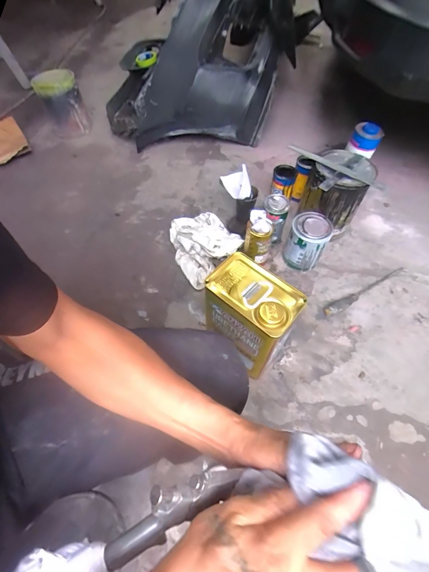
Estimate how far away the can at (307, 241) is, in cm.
83.8
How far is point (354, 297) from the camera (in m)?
0.809
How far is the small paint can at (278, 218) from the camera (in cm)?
87.8
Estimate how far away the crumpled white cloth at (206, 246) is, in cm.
89.2
